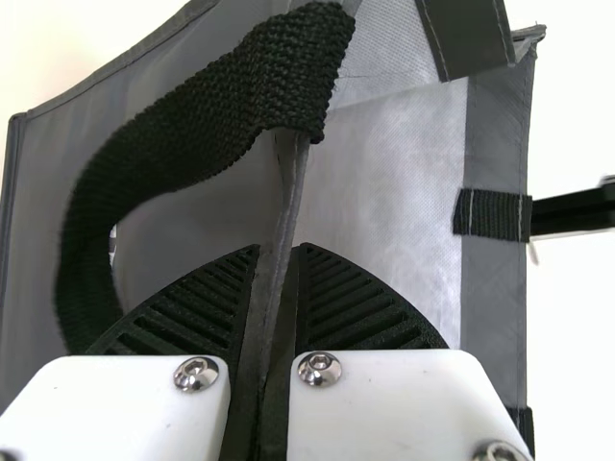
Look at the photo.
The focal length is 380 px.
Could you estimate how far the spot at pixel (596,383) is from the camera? Somewhere near 38.1 centimeters.
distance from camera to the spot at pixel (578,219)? I'd say 32.8 centimeters.
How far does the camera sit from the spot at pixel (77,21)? Around 41.2 centimeters.
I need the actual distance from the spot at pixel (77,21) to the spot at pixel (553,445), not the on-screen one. About 72.0 centimeters apart.
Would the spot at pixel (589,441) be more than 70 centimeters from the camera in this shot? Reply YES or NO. NO
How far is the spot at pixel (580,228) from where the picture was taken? I'd estimate 32.9 centimeters.
